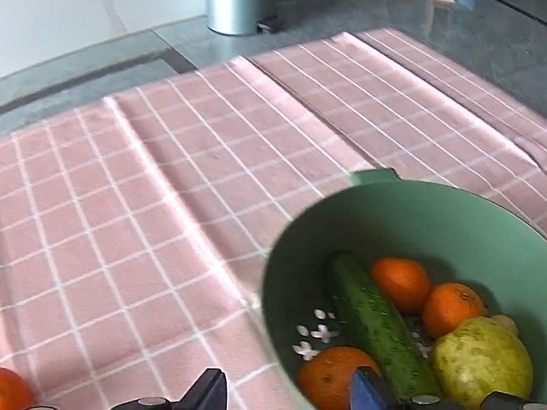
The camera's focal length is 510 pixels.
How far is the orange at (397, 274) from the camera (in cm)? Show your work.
True size ~ 4.1 cm
Endpoints: (383, 258), (423, 303)
Size in pixels = sqrt((423 - 383)**2 + (303 - 258)**2) = 60 px
Distance = focal length * true size / size in pixels = 510 * 4.1 / 60 = 34.9 cm
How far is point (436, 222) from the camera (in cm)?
34.6
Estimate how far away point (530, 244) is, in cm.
31.0
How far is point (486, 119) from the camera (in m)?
0.546
